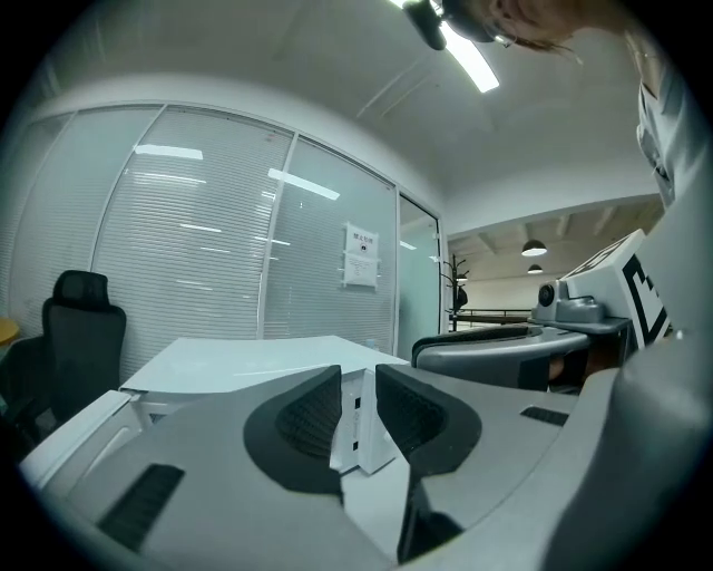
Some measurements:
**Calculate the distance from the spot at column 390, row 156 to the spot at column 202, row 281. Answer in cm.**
The distance is about 197.9 cm.

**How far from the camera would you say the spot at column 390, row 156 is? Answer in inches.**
Close to 60.9 in.

